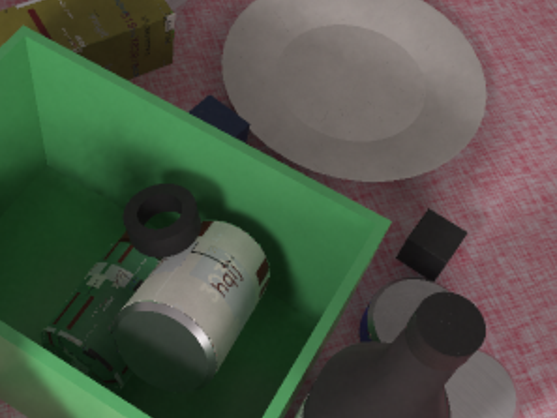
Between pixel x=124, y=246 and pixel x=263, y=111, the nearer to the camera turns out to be pixel x=124, y=246.
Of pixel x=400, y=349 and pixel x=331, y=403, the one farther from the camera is pixel x=331, y=403.
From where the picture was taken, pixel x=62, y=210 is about 0.694 meters away.
